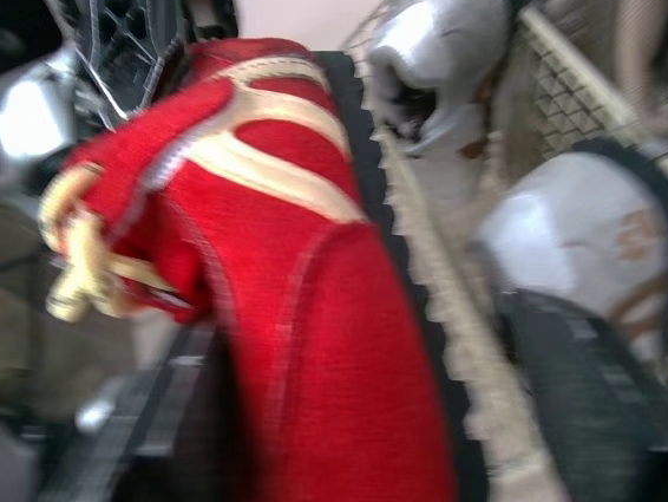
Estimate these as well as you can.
Query: What's the z-distance of the point at <83, 162> from the camera, in cm? Round it. Write numbers in words.
Result: Ten centimetres
Query: How much is the distance from the point at <404, 10> to the point at <472, 135>, in cm? Round it. Write numbers in words.
Result: Seven centimetres
Query: Say whether the point at <145, 215> sits closer to the lens than the point at <437, 177> does. True or false?
Result: True
Query: Is the point at <472, 135> more in the foreground than the point at <211, 217>? True or false?
Result: False
Query: Work out how far the point at <194, 238> is from the camera's viewpoint. Answer in cm. Round it. Write numbers in words.
Result: Eight centimetres
Query: Tell me the distance between the camera and the point at <404, 10>. Answer in cm. Round it. Write numbers in words.
Result: Eighteen centimetres
Query: The point at <83, 162> from the point at <437, 177>, distance, in cm? Round it. Write numbers in words.
Result: Eighteen centimetres
